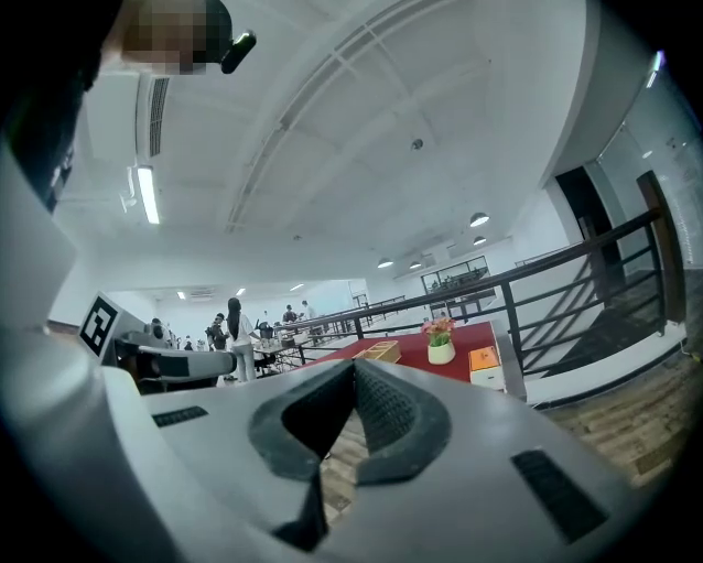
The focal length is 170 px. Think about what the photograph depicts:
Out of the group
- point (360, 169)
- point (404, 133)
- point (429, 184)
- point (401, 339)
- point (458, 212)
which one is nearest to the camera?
point (401, 339)

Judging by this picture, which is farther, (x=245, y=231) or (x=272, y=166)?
(x=245, y=231)

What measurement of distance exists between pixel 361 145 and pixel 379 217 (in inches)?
108.79

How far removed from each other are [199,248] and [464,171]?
6.86 m

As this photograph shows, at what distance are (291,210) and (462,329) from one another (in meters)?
4.14

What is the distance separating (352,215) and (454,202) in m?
3.42

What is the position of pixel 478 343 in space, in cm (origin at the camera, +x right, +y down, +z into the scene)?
(61.4, 30.3, 66.3)

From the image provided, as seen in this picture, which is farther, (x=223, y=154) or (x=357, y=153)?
(x=357, y=153)

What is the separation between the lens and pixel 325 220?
4.59 meters

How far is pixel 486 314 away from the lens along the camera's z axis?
107.5cm

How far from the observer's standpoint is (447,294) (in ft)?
3.86

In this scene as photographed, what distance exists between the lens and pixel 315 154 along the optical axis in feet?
7.99

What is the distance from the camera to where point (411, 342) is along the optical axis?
3.501 feet

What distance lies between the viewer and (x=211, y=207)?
8.649 feet

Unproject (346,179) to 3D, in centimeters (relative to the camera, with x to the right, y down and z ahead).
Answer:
(-10.8, -219.9, 320.7)

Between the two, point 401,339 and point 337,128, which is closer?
point 401,339

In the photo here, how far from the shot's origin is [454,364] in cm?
56.8

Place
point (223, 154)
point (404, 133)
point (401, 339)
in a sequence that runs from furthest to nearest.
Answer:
point (404, 133), point (223, 154), point (401, 339)

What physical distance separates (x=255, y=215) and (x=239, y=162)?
1.70m

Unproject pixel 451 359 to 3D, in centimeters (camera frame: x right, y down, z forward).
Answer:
(42.1, 33.5, 60.7)

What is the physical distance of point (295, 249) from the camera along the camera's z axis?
4659 millimetres

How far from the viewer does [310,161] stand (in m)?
2.55

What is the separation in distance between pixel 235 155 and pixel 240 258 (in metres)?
2.54
